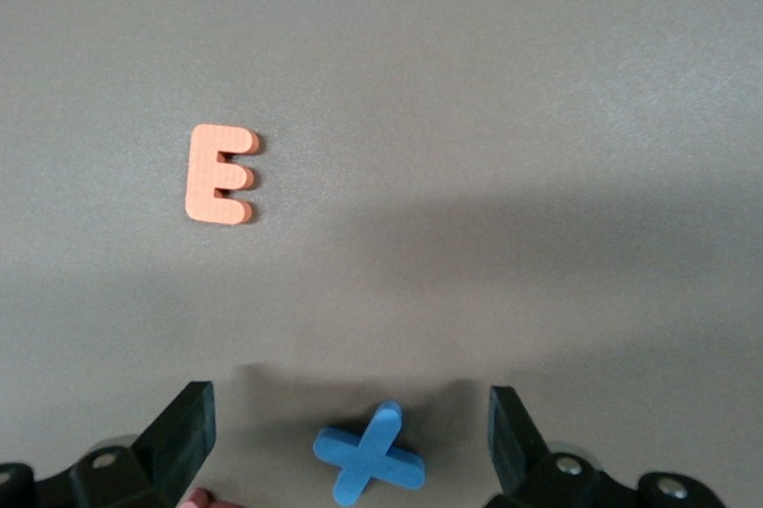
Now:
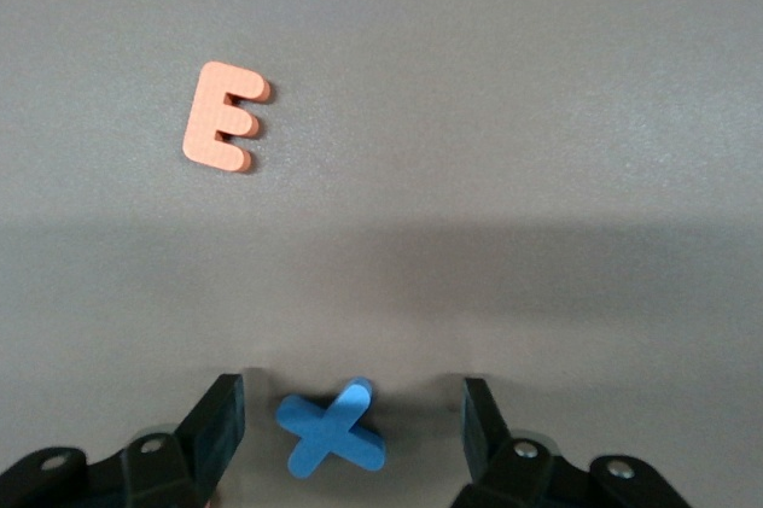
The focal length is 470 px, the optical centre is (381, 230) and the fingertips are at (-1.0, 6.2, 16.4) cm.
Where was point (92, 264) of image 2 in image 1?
[115, 328]
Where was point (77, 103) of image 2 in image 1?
[82, 183]
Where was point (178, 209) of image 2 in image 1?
[190, 267]
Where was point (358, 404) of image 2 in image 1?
[390, 428]
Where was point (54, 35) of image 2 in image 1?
[51, 123]
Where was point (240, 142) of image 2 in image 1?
[239, 195]
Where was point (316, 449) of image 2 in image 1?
[358, 476]
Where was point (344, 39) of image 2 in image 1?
[321, 81]
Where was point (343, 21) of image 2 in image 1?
[317, 64]
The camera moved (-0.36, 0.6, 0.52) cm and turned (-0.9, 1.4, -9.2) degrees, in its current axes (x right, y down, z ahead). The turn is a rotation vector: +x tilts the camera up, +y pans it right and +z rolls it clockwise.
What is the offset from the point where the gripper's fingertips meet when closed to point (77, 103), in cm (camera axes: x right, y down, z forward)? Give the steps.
Same point in image 1: (82, 183)
Lens distortion: small
Corrected for the turn = (82, 183) rotated by (0.9, -1.4, 9.2) degrees = (77, 126)
Parallax in y = 126 - 103 = 23 px
Pixels from centre = 126 - 230 = -104 px
Depth = (focal length * move down - pixels from centre * move ahead) / parallax = (470 * 0.6 - (-104) * 0.52) / 23 = (282 - (-54.08)) / 23 = 336.08 / 23 = 14.6 cm
Right of the camera: about -9.6 cm
Down from the camera: about -4.0 cm
From the fingertips = (right, down, depth) - fingertips = (-9.6, -4.0, 14.6) - (-1.0, 6.2, 16.4) = (-8.6, -10.2, -1.8) cm
Would the fingertips close on that exact spot? no
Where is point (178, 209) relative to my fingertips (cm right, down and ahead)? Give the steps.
Same point in image 1: (190, 267)
Lens distortion: small
Corrected for the turn = (190, 267) rotated by (0.9, -1.4, 9.2) degrees = (174, 228)
Parallax in y = 228 - 209 = 19 px
Pixels from centre = 228 - 230 = -2 px
Depth = (focal length * move down - pixels from centre * move ahead) / parallax = (470 * 0.6 - (-2) * 0.52) / 19 = (282 - (-1.04)) / 19 = 283.04 / 19 = 14.9 cm
Right of the camera = (x - centre x) * depth / focal length = (178 - 381) * 14.9 / 470 = -6.4 cm
Down from the camera = (y - centre y) * depth / focal length = (209 - 230) * 14.9 / 470 = -0.7 cm
From the fingertips = (right, down, depth) - fingertips = (-6.4, -0.7, 14.9) - (-1.0, 6.2, 16.4) = (-5.4, -6.9, -1.5) cm
Would the fingertips close on that exact spot? no
